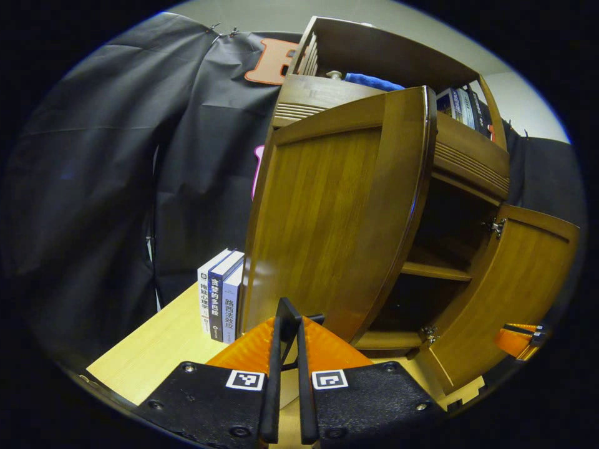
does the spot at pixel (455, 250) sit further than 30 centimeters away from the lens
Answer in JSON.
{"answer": true}
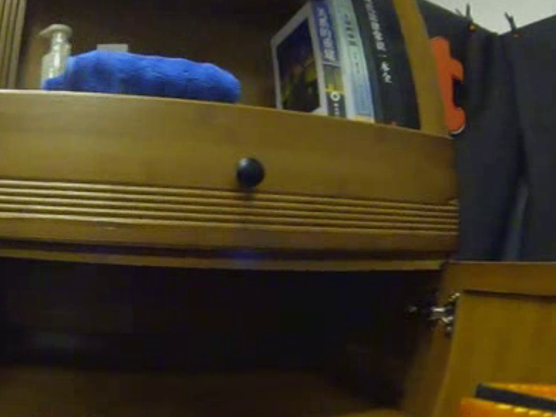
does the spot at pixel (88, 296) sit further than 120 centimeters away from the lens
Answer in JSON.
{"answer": false}
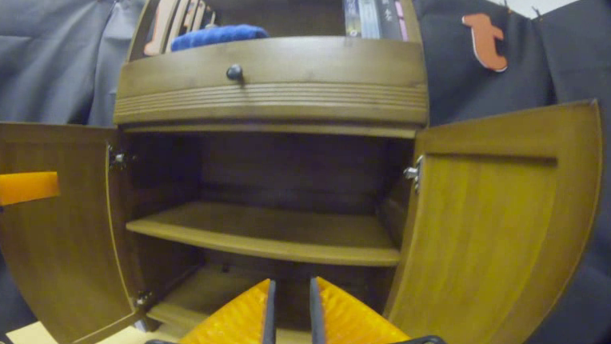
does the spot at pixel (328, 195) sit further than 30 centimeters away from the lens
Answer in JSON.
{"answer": true}
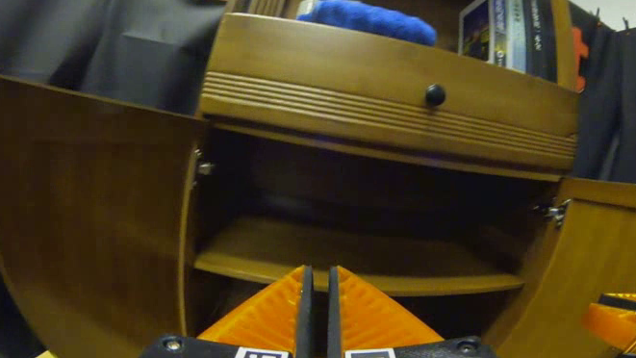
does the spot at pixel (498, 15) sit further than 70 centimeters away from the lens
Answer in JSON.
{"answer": false}
